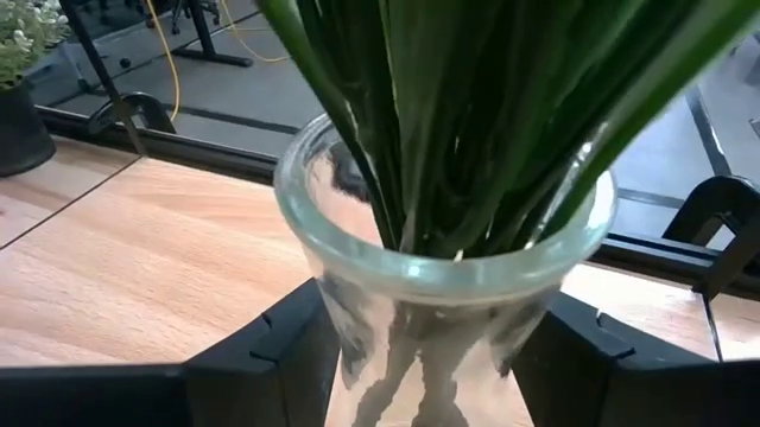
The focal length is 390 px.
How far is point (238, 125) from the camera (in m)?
2.12
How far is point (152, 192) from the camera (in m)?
0.34
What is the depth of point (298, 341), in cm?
6.5
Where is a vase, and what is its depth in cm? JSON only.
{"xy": [27, 147], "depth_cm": 38.4}
